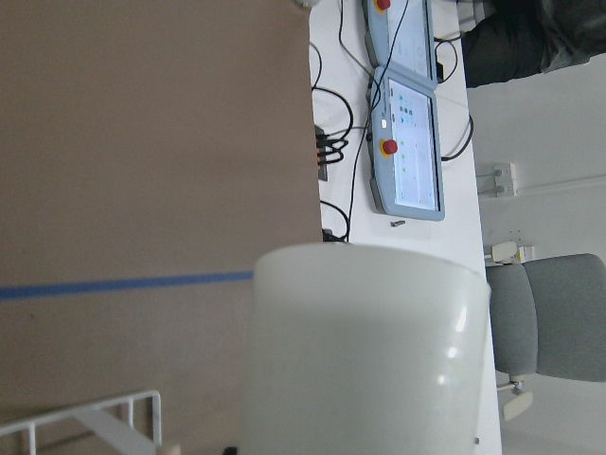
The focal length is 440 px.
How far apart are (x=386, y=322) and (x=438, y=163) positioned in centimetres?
90.4

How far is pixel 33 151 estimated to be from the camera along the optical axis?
0.368 m

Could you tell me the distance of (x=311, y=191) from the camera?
1.930 feet

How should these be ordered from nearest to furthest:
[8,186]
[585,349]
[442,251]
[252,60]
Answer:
[8,186], [252,60], [442,251], [585,349]

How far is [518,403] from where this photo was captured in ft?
4.943

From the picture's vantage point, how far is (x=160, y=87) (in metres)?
0.455

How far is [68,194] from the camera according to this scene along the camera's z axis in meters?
0.384

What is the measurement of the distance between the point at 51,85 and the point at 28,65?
0.022m

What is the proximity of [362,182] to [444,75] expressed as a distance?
1.526 ft

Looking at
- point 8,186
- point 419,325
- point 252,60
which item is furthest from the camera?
point 252,60

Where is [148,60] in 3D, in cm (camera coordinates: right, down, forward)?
(-16.0, -17.0, 44.8)

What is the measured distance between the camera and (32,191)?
36.5cm

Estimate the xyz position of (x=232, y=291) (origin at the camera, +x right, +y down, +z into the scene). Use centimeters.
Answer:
(-8.0, 7.3, 48.8)

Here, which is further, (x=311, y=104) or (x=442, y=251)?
(x=442, y=251)

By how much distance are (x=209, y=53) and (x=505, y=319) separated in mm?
1507

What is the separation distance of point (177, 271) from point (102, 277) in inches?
2.87

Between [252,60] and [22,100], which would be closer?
[22,100]

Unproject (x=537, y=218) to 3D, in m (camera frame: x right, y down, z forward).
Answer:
(1.174, -0.038, 2.203)

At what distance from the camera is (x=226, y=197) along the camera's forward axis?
19.49 inches

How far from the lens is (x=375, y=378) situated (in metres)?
0.118

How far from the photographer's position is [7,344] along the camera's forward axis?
341mm

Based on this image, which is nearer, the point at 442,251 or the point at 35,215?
the point at 35,215

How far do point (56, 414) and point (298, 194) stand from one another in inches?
13.77
